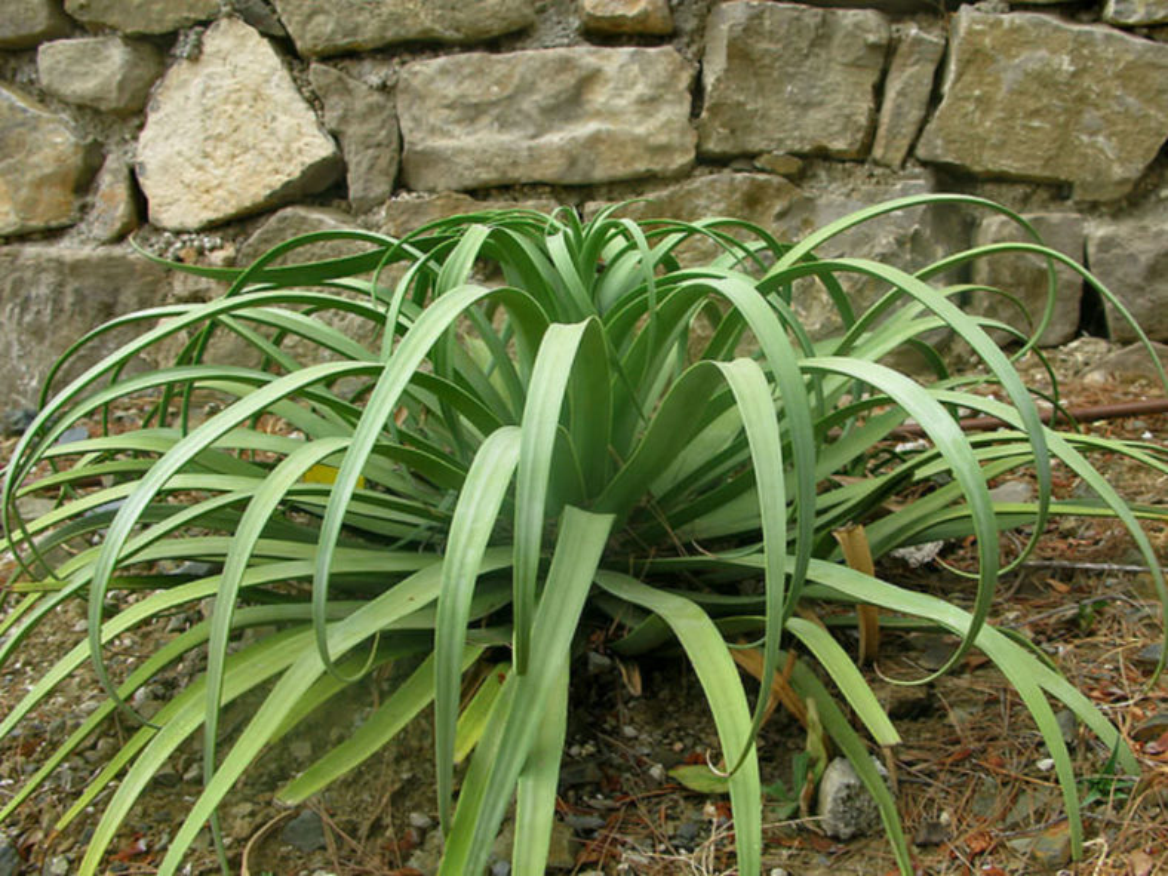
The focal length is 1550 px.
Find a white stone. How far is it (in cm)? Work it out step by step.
Location: (230, 135)
Endpoints: (163, 227), (280, 62)
Apparent size = √((280 − 163)² + (227 − 62)²) = 202 px
True size ≈ 23.5 cm
Depth = focal length × true size / apparent size = 1550 × 23.5 / 202 = 180.3 cm
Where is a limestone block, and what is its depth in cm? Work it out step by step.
Location: (546, 119)
Endpoints: (403, 125), (688, 110)
Apparent size = √((688 − 403)² + (125 − 110)²) = 285 px
True size ≈ 33.0 cm
Depth = focal length × true size / apparent size = 1550 × 33.0 / 285 = 179.5 cm
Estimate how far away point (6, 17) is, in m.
1.812
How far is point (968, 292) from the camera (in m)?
1.853
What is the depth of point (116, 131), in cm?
185.1
